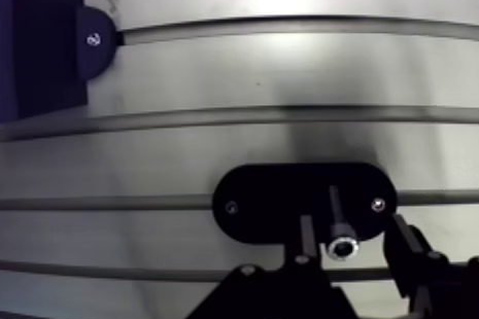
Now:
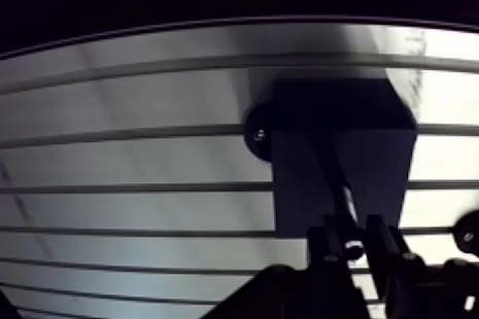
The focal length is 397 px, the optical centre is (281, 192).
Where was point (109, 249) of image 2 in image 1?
out of view
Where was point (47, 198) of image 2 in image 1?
out of view
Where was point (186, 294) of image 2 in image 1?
out of view
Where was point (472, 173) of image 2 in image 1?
[213, 96]
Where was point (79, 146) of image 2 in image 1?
out of view
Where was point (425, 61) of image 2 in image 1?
out of view
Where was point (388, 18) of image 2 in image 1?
out of view
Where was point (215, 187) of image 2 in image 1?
out of view
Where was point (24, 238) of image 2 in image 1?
out of view
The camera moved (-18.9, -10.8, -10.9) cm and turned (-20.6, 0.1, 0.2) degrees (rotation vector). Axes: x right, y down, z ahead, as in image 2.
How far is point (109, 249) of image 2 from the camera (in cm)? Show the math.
Same point in image 1: out of view, so can't triangulate
Depth by eye: about 35.0 cm
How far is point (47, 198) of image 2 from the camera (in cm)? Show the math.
Same point in image 1: out of view, so can't triangulate
Depth by eye: about 31.2 cm
